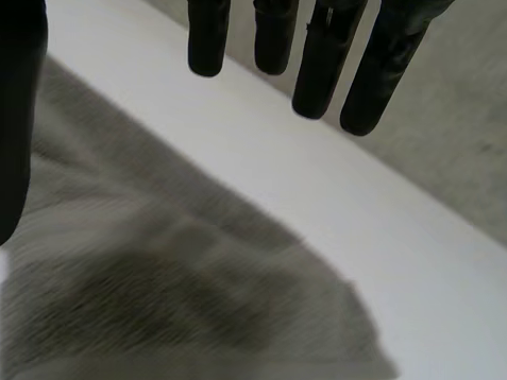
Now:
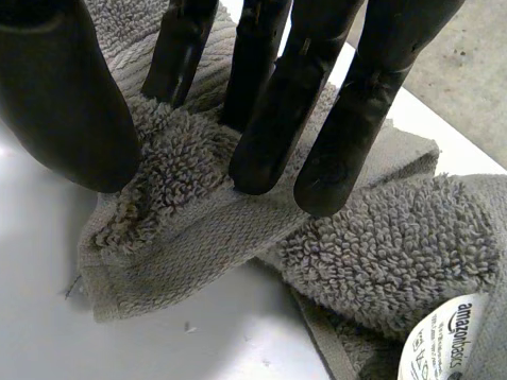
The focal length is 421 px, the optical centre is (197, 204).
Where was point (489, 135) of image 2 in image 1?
[393, 154]
